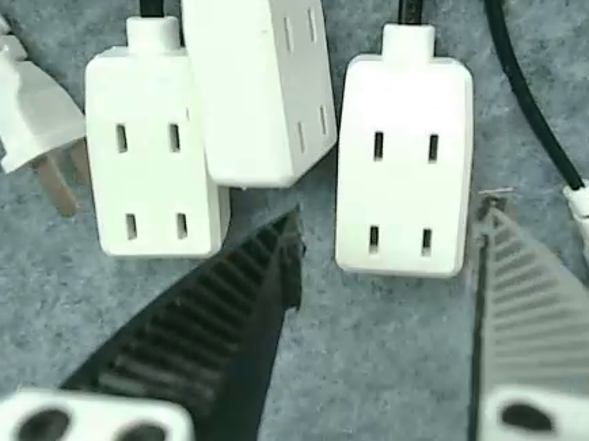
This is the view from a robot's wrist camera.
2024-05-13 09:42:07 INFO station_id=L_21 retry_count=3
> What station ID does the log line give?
The station ID is L_21.
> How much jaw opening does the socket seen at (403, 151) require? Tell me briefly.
About 29 millimetres.
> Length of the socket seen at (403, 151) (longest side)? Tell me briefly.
Around 56 millimetres, longest side.
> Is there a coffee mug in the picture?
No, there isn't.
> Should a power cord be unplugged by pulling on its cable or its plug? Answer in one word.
Plug
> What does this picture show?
Several white power outlet blocks with dark cords lie on a grey, carpet-like surface, with two ridged gripper fingers reaching in from the bottom.
